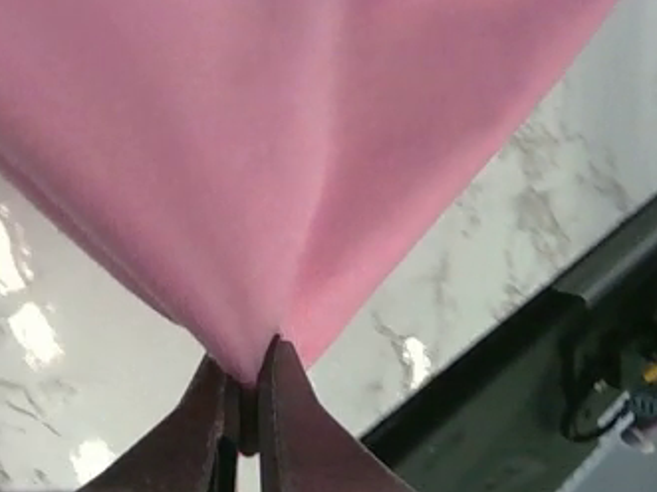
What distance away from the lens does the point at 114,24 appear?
0.545ft

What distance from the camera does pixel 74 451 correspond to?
0.230 m

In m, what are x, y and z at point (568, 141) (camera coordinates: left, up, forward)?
(-0.114, 0.050, 0.386)

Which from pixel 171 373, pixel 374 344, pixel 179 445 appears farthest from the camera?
pixel 374 344

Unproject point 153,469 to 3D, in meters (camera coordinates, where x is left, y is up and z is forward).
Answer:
(0.019, -0.025, 0.085)

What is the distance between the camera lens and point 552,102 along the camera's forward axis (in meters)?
0.367

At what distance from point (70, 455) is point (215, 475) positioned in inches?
6.41

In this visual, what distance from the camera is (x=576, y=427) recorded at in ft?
1.465

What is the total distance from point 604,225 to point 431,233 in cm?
14.9

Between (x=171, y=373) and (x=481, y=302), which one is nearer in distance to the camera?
(x=171, y=373)

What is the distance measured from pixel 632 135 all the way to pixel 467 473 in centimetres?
19.8

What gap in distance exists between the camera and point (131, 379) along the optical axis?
0.239 meters

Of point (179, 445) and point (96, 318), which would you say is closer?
point (179, 445)

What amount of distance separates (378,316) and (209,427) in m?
0.220

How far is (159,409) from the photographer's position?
249mm

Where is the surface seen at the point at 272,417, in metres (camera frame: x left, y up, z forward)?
(0.007, -0.023, 0.102)

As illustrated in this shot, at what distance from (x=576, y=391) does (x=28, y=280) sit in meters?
0.324

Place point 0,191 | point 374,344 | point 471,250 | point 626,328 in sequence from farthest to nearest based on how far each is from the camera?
point 626,328, point 471,250, point 374,344, point 0,191

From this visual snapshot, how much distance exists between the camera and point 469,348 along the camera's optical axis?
373 millimetres

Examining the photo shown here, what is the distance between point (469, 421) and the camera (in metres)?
0.382

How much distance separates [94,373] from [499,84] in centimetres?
14.2

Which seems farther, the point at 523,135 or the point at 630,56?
the point at 630,56

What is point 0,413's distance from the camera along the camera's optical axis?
0.687 feet
